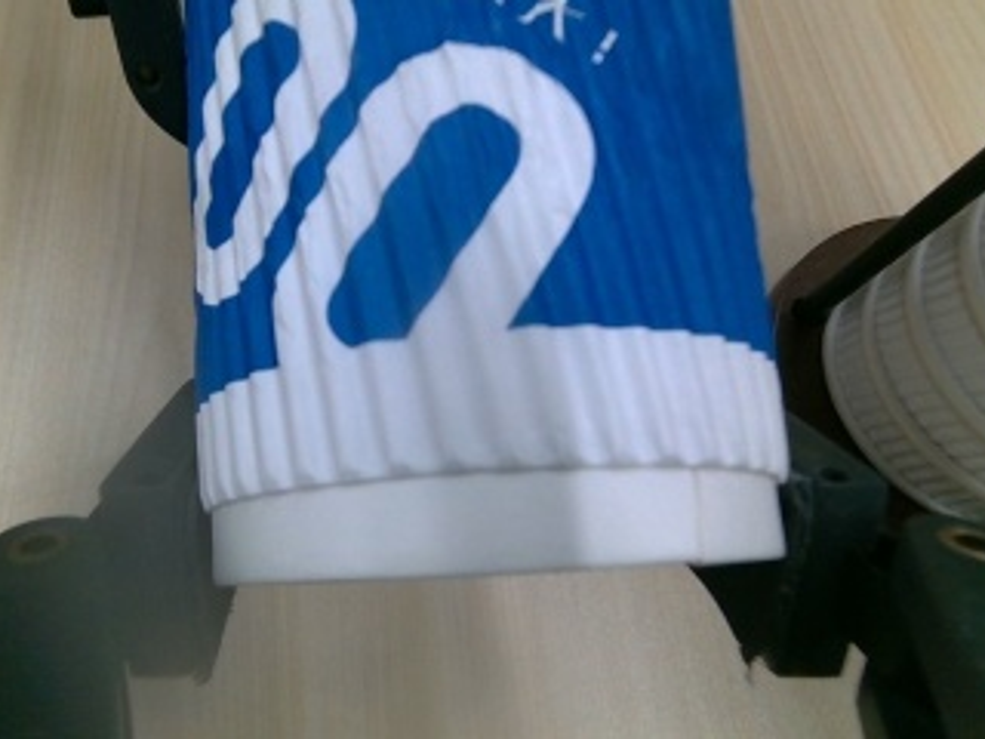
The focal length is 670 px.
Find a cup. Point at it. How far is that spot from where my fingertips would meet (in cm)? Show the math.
Where the fingertips would meet: pixel (448, 407), depth ≈ 11.2 cm
Cup: pixel (469, 263), depth ≈ 5.5 cm
Ahead = object depth - fingertip depth = 5.5 - 11.2 = -5.7 cm
Right of the fingertips ≈ -0.3 cm
Down from the fingertips ≈ -1.5 cm
Straight-line distance = √(ahead² + right² + down²) = √((-5.7)² + (-0.3)² + (-1.5)²) = 5.9 cm
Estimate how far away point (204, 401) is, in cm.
6.8
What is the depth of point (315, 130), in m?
0.059
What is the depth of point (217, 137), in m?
0.065
